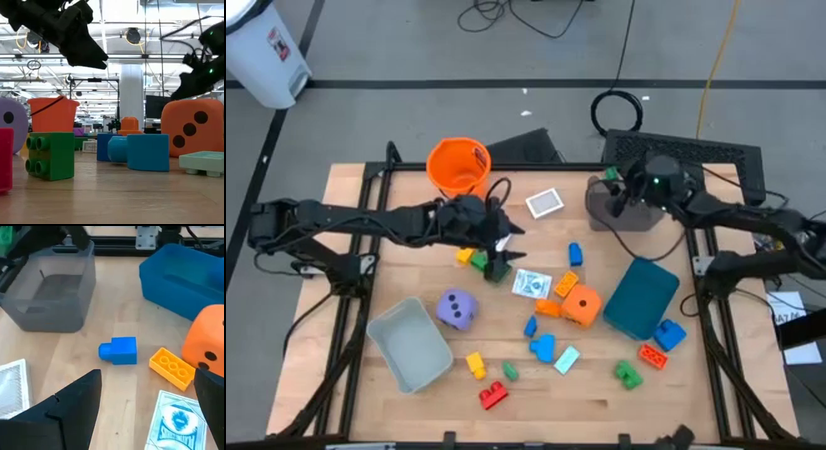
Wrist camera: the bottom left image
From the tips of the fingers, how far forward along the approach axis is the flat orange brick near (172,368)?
Looking down the gripper's axis, the fingertips are behind the flat orange brick near (172,368) by 16.9 centimetres.
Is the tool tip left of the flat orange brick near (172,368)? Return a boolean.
True
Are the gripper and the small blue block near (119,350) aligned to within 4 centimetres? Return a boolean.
False
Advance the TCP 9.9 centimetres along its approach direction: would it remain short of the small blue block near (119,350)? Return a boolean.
True
